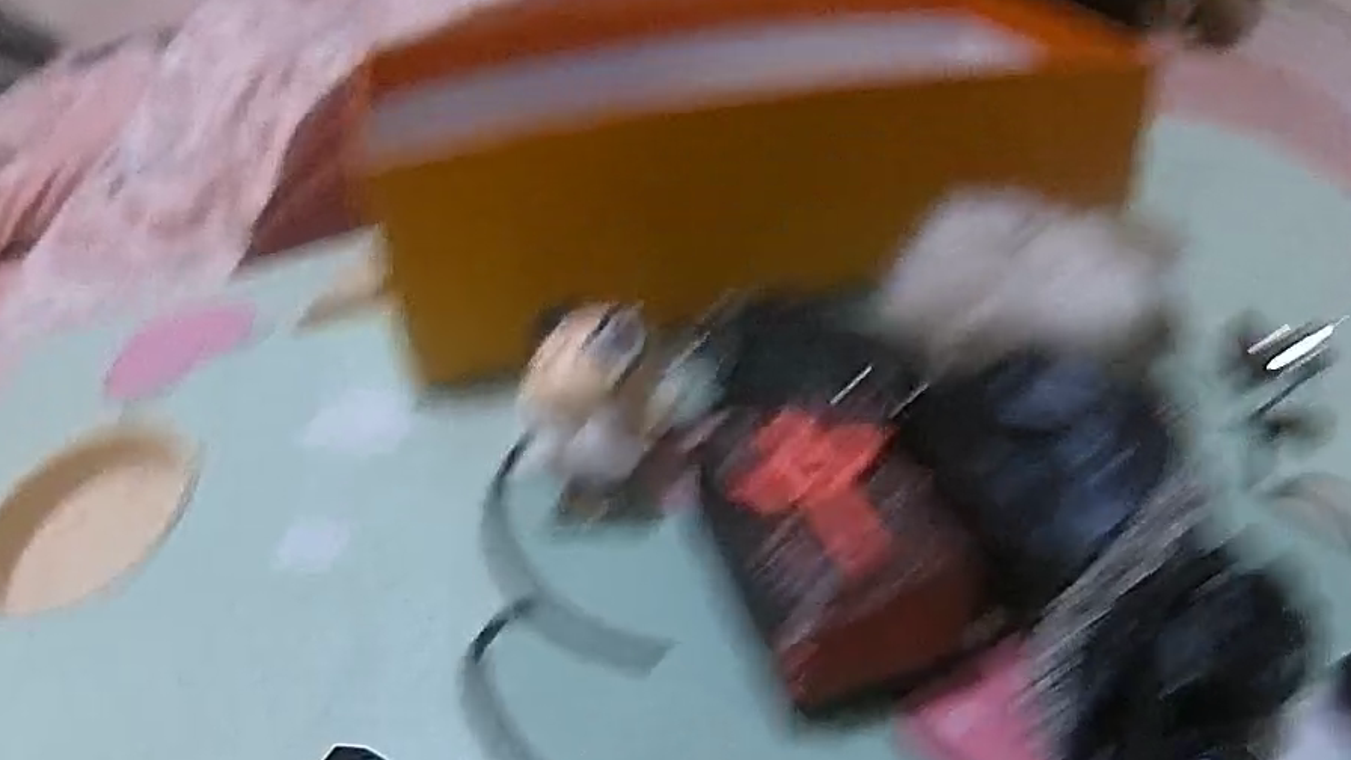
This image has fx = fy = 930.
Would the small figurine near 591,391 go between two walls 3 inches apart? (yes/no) Yes.
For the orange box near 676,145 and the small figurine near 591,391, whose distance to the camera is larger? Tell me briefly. My answer is the orange box.
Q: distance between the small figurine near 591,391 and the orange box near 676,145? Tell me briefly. It's about 2.7 inches.
